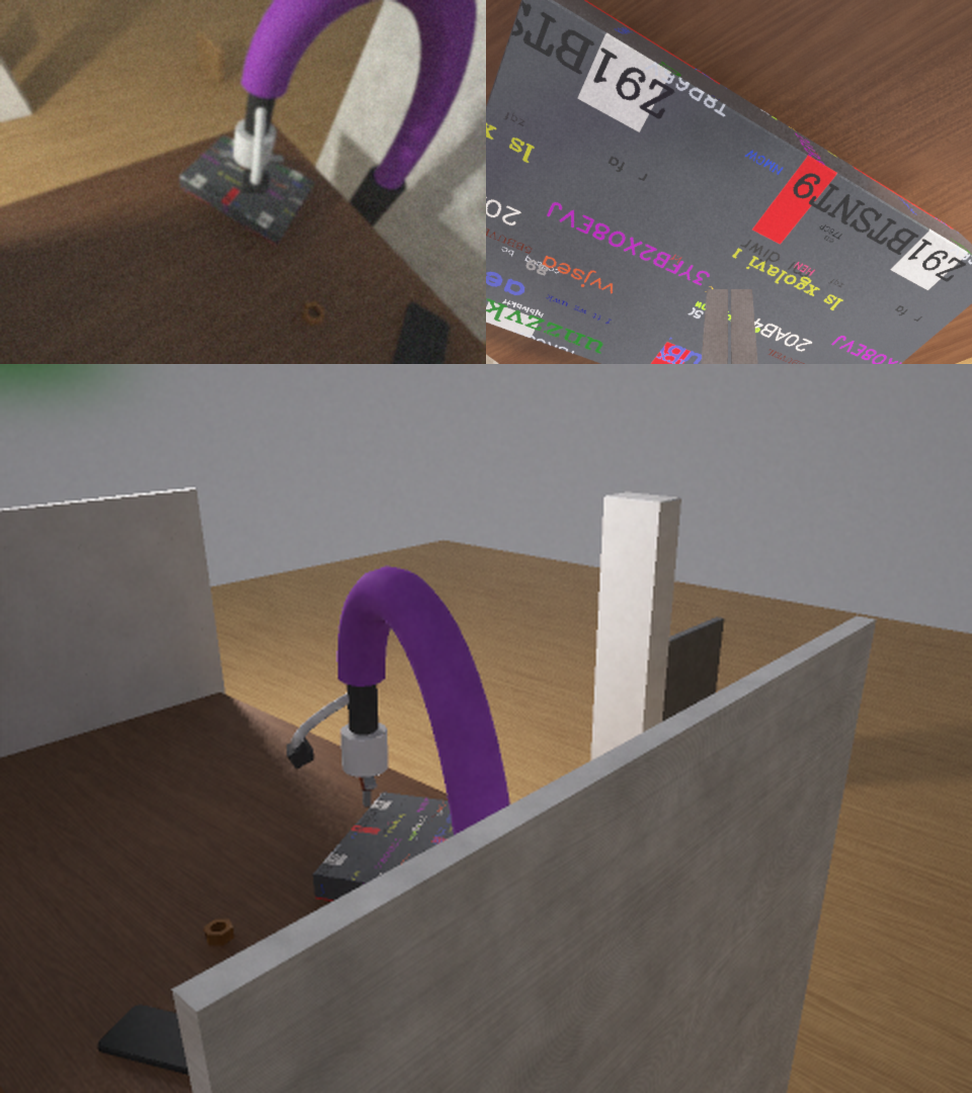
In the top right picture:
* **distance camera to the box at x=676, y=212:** 159 millimeters
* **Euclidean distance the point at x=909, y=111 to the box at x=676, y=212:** 129 millimeters
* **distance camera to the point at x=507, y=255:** 167 millimeters
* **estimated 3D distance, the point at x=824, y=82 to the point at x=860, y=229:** 73 millimeters
